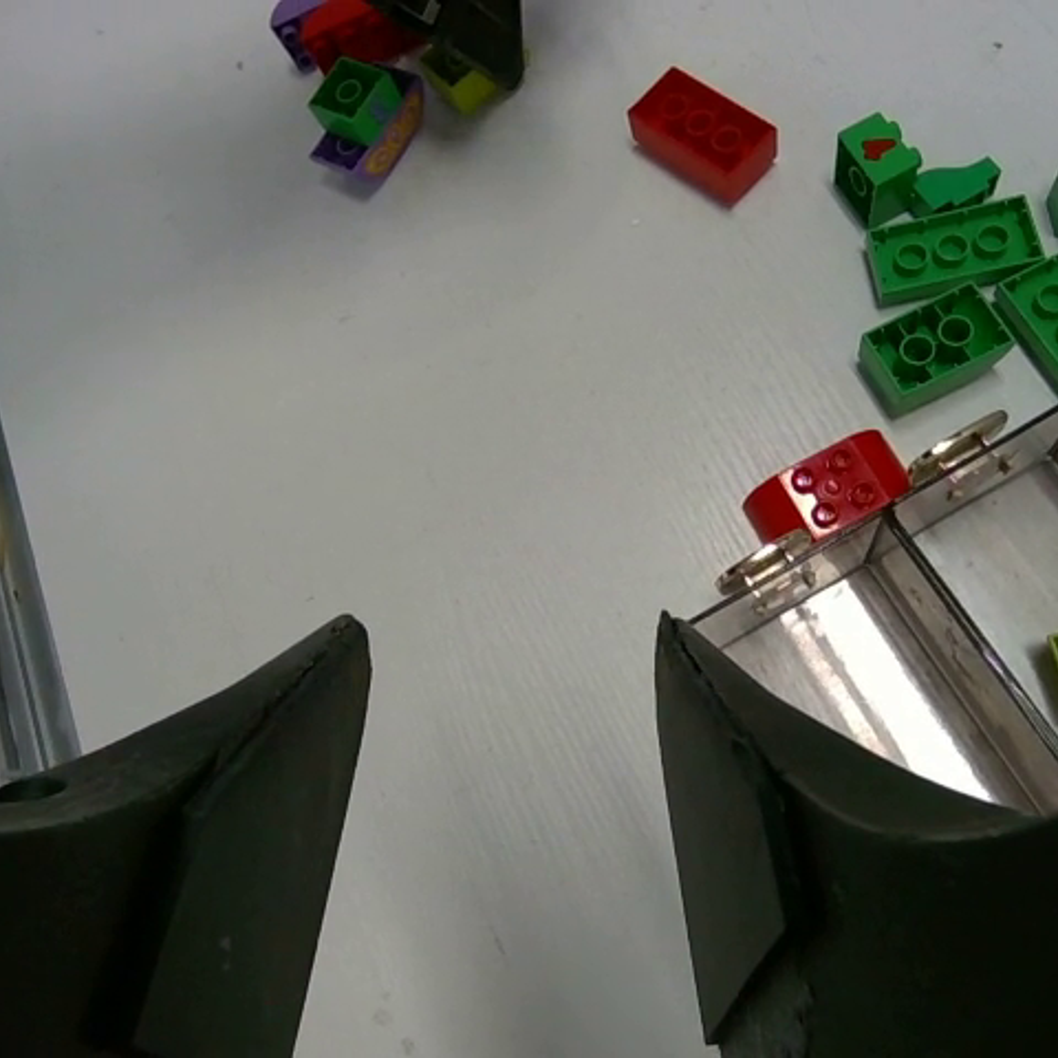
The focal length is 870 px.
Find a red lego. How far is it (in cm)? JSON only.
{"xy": [686, 126], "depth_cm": 39.2}
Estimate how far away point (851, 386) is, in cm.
36.2
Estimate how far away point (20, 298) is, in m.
0.50
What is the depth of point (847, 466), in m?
0.33
